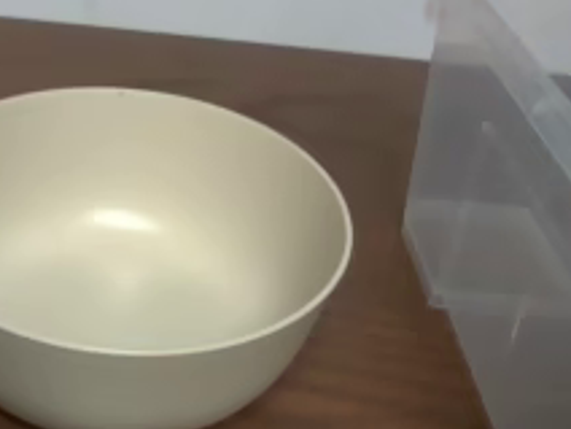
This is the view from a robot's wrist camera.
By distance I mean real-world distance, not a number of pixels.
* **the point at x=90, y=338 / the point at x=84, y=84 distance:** 0.23 m
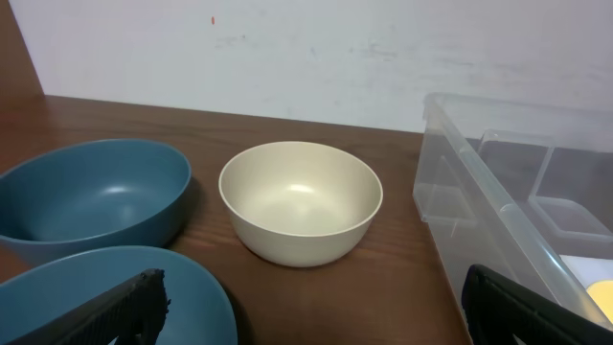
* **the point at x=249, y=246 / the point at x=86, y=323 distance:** 0.23 m
